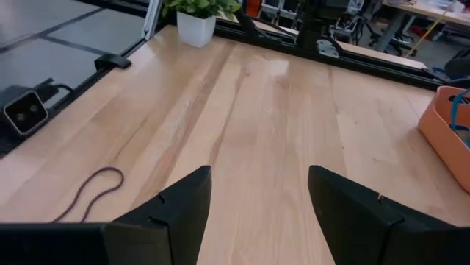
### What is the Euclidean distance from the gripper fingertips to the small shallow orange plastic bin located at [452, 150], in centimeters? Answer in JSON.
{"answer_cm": 41.8}

